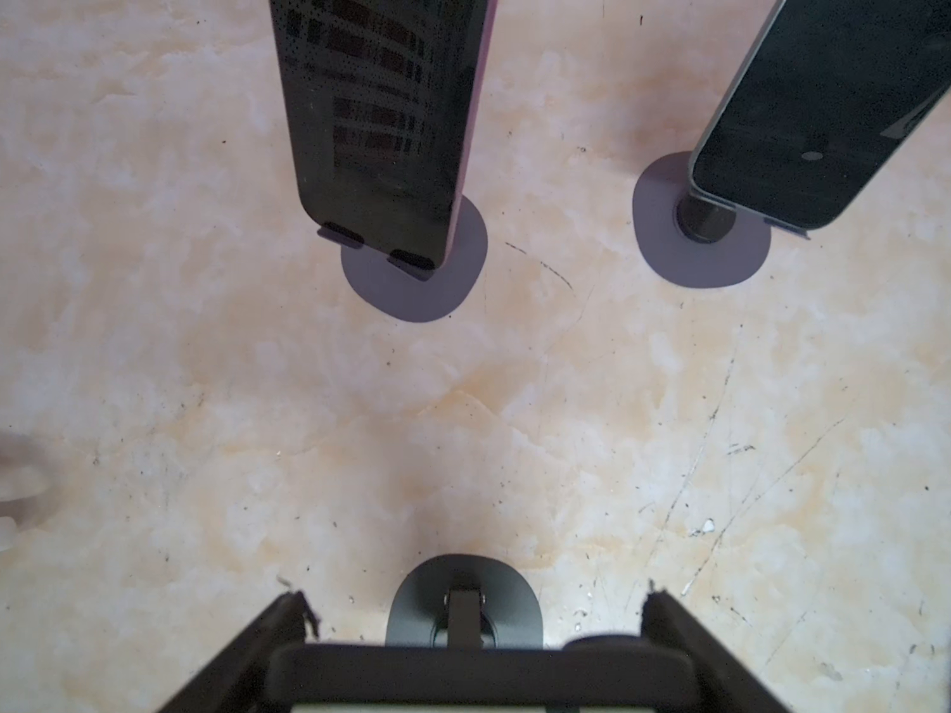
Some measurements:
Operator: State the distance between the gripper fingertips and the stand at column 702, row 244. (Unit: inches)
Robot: 9.8
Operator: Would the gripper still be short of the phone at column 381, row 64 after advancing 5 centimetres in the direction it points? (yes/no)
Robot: Yes.
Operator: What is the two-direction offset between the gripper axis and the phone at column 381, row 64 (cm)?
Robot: 2.7 left / 11.0 up
